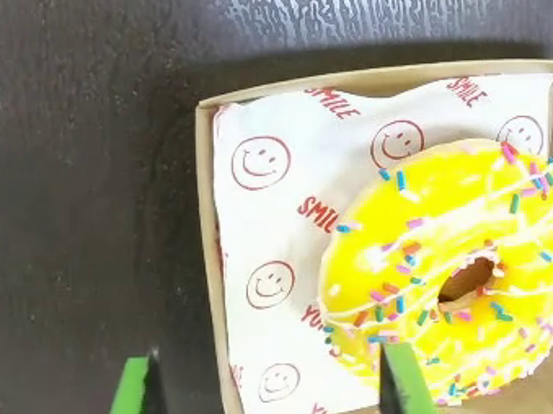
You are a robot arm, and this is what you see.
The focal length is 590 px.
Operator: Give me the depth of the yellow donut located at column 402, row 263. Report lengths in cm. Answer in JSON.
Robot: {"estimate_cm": 16.5}
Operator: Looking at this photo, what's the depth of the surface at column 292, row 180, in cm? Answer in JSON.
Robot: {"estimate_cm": 16.4}
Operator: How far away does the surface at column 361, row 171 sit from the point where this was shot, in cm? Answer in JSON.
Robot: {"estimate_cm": 16.8}
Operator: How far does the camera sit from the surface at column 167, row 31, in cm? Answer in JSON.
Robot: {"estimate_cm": 16.7}
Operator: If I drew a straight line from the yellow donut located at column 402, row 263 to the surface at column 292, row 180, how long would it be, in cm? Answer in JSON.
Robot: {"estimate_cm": 3.9}
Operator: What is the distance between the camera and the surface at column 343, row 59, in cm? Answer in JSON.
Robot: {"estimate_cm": 17.7}
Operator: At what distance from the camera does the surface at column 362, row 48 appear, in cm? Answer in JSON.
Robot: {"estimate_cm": 17.6}
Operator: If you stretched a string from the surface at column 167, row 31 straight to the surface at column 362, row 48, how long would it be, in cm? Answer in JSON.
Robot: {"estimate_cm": 5.9}
